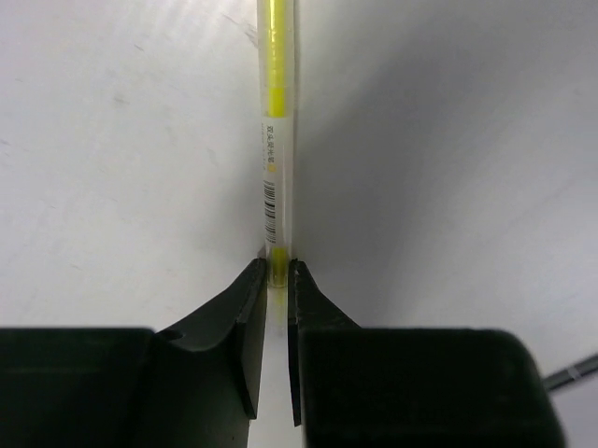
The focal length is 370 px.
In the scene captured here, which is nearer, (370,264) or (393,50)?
(393,50)

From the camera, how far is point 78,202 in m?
0.14

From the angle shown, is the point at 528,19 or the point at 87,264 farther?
the point at 87,264

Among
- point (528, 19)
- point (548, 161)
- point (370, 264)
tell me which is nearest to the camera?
point (528, 19)

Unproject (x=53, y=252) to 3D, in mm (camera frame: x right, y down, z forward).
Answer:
(-102, 11, 155)

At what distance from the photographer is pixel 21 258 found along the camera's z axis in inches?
6.22

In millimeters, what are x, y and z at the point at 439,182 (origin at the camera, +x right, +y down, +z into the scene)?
(51, -16, 127)

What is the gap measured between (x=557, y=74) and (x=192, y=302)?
159mm

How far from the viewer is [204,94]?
0.377ft

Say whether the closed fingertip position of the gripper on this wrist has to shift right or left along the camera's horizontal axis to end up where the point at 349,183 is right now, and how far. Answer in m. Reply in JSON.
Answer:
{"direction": "right", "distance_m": 0.026}

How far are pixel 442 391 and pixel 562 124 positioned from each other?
119 millimetres

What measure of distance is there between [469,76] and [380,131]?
3.0 centimetres

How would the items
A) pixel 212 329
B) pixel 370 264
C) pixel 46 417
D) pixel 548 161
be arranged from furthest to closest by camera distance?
pixel 370 264
pixel 548 161
pixel 212 329
pixel 46 417

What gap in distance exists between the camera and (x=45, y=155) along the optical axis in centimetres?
12.9

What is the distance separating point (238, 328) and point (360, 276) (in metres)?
0.08

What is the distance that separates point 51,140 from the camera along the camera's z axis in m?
0.13

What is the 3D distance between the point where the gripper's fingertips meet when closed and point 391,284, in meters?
0.05

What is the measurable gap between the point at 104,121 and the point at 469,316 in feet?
0.55

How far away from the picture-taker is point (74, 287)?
6.54 inches

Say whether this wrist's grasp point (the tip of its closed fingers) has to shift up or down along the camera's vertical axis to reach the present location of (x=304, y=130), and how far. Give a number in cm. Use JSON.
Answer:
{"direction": "up", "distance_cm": 4.8}

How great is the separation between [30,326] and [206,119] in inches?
6.11

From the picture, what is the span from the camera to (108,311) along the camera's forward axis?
174 millimetres

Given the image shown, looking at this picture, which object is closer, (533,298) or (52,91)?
(52,91)

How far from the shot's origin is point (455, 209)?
133mm

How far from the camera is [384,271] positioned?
151mm

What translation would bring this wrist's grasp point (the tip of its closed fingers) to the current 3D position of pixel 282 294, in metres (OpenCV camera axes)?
(0.001, 0.012, 0.009)

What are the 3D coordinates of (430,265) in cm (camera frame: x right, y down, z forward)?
(5.6, 1.5, 14.8)
